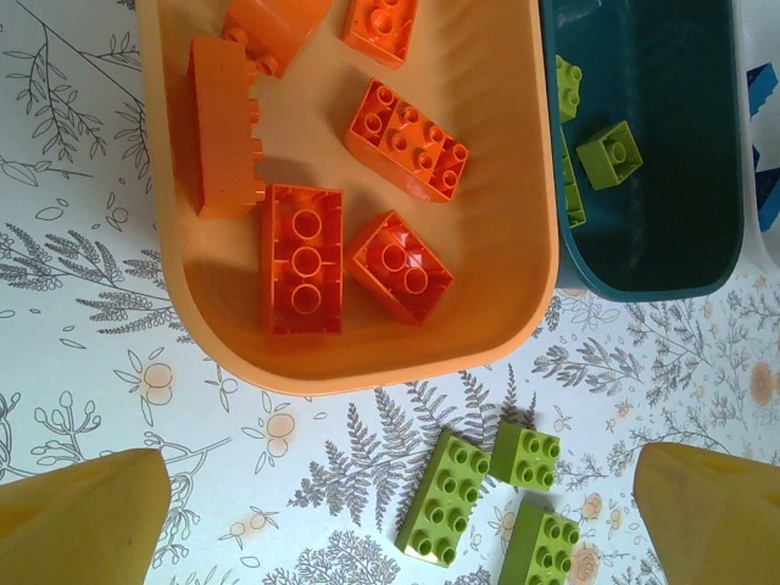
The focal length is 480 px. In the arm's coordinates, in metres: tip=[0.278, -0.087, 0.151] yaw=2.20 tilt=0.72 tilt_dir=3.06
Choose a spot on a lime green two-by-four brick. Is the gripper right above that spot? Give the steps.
Lime green two-by-four brick: pixel (447, 492)
Spot straight below the gripper: (251, 391)
Offset right in the picture ≈ 0.097 m
Offset up in the picture ≈ -0.058 m
Picture right, in the arm's axes = (cos(yaw), sin(yaw)) = (cos(2.20), sin(2.20)) = (-0.589, 0.808)
Picture up, in the arm's axes = (-sin(yaw), cos(yaw)) = (-0.808, -0.589)
Move = offset right × picture right + offset up × picture up = 0.097 × (-0.589, 0.808) + (-0.058) × (-0.808, -0.589) = (-0.010, 0.113) m
New position = tip + move = (0.278, -0.087) + (-0.010, 0.113) = (0.268, 0.026) m
Length of the move = √((-0.010)² + 0.113²) = 0.113 m
Lined up (within 0.02 m)? 0.113 ≥ 0.02, so no
